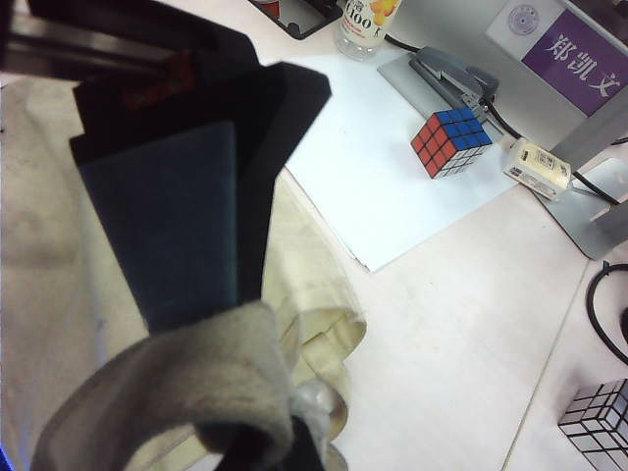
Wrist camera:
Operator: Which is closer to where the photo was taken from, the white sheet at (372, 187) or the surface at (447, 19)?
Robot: white sheet at (372, 187)
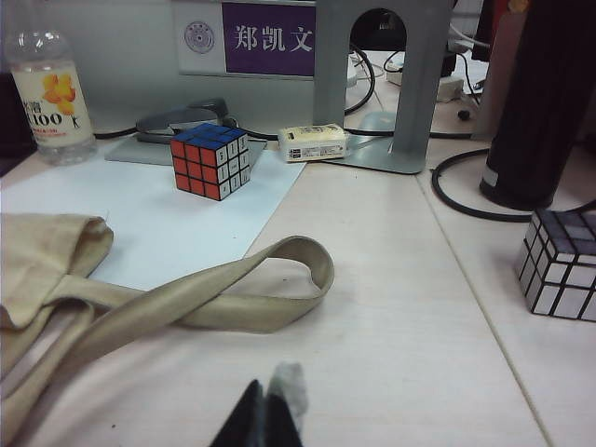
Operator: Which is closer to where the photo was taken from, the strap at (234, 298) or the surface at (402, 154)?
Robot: strap at (234, 298)
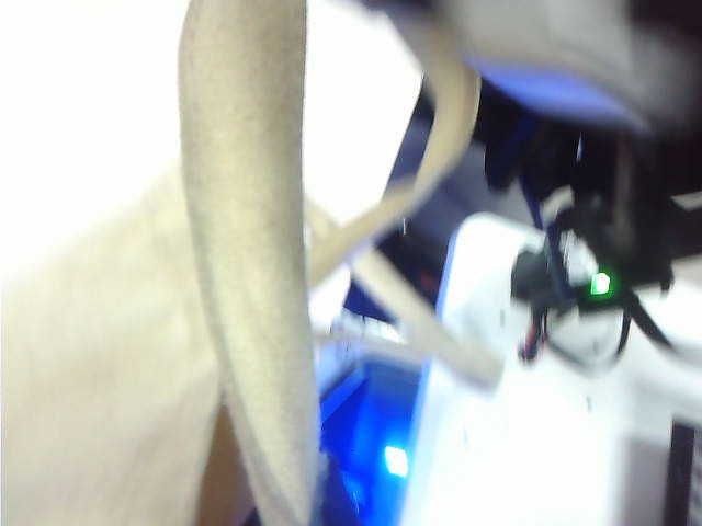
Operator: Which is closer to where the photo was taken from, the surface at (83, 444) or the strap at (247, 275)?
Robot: strap at (247, 275)
